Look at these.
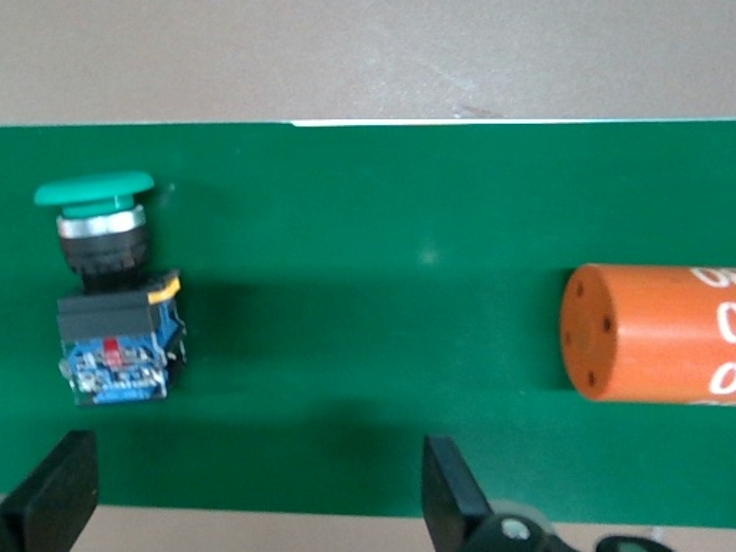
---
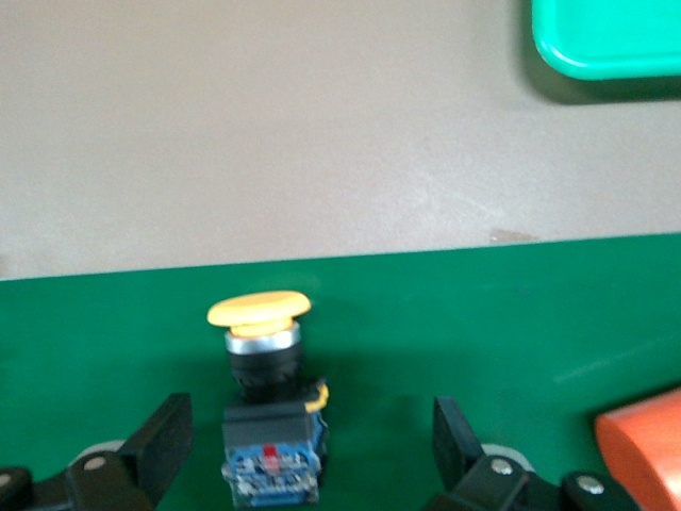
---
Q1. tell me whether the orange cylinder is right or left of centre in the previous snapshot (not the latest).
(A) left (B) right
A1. (B) right

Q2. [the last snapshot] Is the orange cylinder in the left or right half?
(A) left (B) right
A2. (B) right

